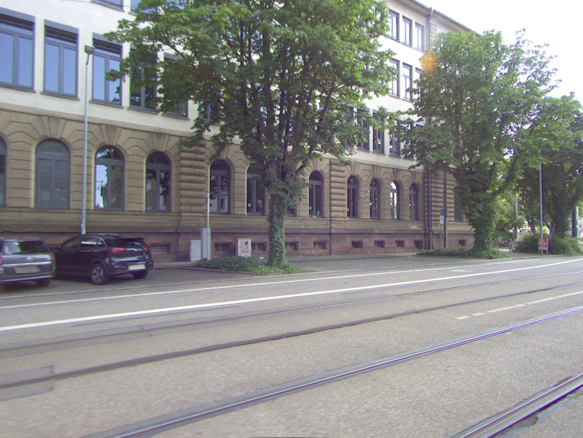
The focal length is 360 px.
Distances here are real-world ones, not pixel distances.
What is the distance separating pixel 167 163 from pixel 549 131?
72.2 ft

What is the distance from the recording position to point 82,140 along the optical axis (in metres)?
15.6

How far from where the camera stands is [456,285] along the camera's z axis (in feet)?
33.8

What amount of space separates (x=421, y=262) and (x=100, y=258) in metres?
14.9

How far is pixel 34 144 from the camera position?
15351 millimetres

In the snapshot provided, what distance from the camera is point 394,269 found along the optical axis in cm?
1512

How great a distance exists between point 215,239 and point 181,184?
3344mm

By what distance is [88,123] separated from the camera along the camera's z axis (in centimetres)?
1627

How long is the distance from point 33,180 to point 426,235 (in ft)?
86.4

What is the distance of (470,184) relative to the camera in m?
24.1

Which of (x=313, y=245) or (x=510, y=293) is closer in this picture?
(x=510, y=293)

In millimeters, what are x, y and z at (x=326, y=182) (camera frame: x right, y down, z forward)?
(2331, -2339, 24045)

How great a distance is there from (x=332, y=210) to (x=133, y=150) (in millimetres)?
12695

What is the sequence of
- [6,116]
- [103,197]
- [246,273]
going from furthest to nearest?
1. [103,197]
2. [6,116]
3. [246,273]

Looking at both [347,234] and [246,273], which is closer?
[246,273]

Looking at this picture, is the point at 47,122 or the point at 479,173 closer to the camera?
the point at 47,122

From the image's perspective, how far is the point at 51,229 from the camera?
15130 millimetres

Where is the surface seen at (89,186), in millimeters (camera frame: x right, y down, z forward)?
(-9160, -1406, 16207)

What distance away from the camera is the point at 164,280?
1175cm

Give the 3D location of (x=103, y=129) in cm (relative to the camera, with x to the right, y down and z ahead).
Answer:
(-869, -398, 1652)

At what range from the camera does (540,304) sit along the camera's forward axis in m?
7.54

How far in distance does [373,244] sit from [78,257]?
64.0ft

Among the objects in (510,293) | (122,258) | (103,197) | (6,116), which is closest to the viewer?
(510,293)
